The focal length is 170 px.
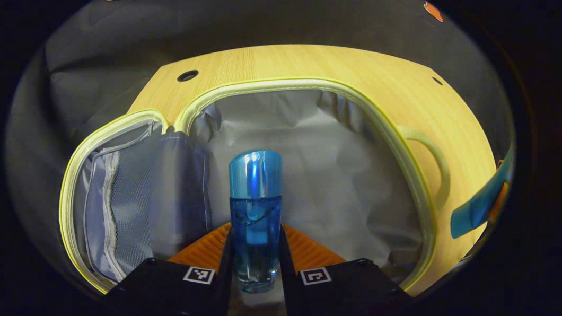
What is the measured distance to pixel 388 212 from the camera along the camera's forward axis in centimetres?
14.6

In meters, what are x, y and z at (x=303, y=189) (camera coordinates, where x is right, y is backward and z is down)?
(0.025, -0.187, 0.039)

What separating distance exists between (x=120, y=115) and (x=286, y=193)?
2.252 feet

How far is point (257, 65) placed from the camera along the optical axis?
34.5 centimetres

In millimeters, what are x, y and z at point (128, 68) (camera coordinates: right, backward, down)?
(-476, -297, -329)

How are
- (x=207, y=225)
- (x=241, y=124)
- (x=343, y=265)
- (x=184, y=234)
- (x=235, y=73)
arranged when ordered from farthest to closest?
(x=235, y=73) → (x=241, y=124) → (x=207, y=225) → (x=184, y=234) → (x=343, y=265)

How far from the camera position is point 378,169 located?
0.566 ft

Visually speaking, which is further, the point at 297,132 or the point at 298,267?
the point at 297,132

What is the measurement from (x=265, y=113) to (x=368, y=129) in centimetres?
13.8

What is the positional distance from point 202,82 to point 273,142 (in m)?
0.247

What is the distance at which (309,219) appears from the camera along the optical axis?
16.6 centimetres

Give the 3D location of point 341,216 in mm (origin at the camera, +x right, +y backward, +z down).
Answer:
(66, -164, 70)

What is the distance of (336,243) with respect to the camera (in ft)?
0.490

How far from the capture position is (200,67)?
13.74 inches

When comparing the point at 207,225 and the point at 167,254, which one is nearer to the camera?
the point at 167,254

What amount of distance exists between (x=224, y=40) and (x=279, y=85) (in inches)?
13.47

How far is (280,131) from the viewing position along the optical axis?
9.24 inches

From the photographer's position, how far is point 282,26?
1.075ft

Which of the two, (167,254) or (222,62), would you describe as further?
(222,62)

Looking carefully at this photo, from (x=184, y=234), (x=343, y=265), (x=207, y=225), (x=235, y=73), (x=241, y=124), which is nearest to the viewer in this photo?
(x=343, y=265)

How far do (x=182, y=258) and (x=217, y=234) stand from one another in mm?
42

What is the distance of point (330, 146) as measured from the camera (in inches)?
8.39

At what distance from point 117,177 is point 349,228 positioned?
29.8cm
